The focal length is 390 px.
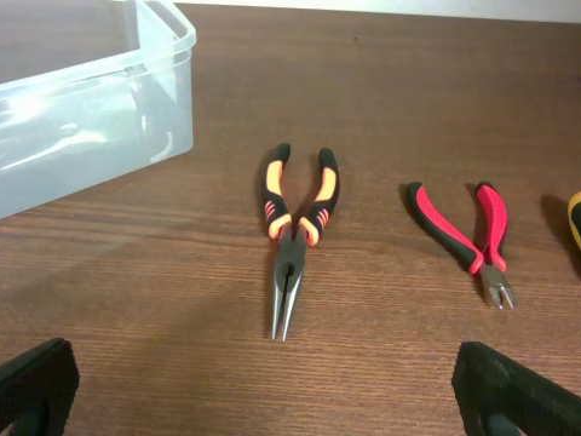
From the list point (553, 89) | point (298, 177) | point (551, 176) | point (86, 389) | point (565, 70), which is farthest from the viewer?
point (565, 70)

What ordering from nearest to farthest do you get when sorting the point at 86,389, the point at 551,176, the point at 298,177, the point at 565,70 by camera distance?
the point at 86,389, the point at 298,177, the point at 551,176, the point at 565,70

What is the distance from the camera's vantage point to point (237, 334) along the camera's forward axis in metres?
0.23

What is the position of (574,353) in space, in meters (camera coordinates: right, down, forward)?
(0.166, 0.079, 0.240)

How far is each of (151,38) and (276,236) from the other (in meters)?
0.20

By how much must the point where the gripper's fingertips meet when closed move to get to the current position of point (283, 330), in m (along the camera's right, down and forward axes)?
(0.003, 0.030, 0.133)

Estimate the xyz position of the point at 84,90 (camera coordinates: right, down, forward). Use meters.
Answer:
(-0.126, -0.078, 0.231)

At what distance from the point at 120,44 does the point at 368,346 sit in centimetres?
35.7

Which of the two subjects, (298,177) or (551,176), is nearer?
(298,177)

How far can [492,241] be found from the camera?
0.910ft

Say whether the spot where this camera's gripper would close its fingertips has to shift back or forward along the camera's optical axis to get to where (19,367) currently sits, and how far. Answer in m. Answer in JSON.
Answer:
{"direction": "back", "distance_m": 0.023}

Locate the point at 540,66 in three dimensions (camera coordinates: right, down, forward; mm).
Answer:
(298, -182, 487)

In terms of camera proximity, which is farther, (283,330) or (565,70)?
(565,70)

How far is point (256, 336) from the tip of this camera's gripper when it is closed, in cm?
13.7

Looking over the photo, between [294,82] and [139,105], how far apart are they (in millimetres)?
199

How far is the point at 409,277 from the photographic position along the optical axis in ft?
0.87

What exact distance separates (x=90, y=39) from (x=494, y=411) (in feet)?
1.38

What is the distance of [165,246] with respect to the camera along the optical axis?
0.860 ft

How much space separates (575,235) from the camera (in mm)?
291

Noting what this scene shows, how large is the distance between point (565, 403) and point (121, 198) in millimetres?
283

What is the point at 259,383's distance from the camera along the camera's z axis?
209 millimetres

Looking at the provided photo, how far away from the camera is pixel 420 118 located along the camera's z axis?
1.282ft

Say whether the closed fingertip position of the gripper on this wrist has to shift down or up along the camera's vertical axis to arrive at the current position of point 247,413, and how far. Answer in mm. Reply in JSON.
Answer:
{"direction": "down", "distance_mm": 65}

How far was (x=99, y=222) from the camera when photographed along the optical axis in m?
0.27

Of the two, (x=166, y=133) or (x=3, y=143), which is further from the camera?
(x=166, y=133)

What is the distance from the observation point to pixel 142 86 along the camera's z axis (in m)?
0.25

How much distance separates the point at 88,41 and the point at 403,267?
0.35 meters
